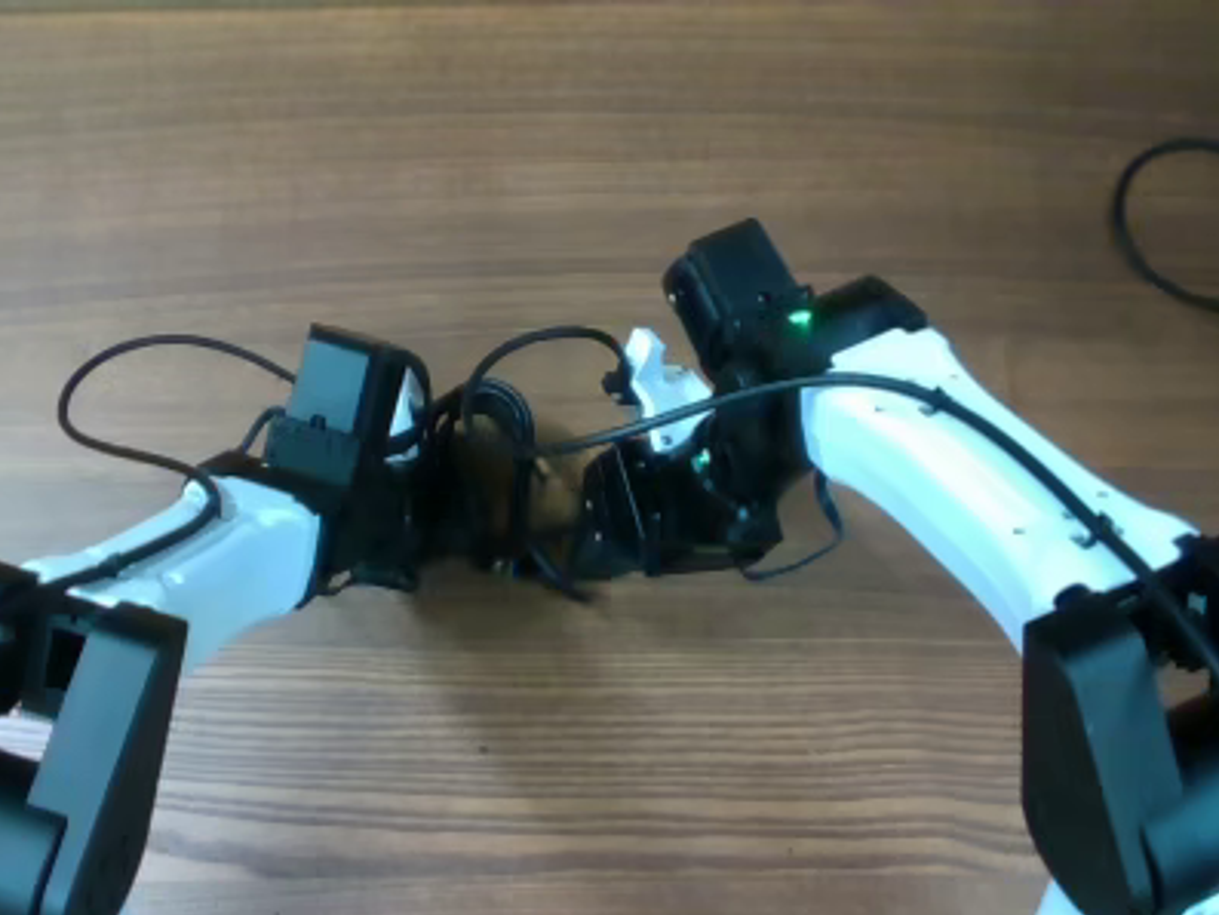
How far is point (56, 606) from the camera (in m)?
0.501
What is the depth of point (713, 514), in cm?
75.7
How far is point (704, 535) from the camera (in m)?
0.773
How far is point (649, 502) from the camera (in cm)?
76.4
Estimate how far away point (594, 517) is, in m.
0.819
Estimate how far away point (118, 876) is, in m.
0.499
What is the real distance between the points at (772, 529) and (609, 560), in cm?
9.8
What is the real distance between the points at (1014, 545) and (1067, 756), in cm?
7.8
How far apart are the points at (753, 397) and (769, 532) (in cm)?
17.9
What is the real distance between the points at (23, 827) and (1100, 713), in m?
0.357
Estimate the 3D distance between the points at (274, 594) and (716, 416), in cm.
25.4
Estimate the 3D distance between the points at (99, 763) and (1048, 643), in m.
0.315
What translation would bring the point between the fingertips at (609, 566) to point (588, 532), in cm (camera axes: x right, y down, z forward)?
-1.5, -2.0, -3.6
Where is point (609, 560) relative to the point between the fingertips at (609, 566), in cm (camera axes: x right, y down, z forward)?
-0.6, -0.4, -8.3
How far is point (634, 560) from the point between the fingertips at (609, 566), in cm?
8.7
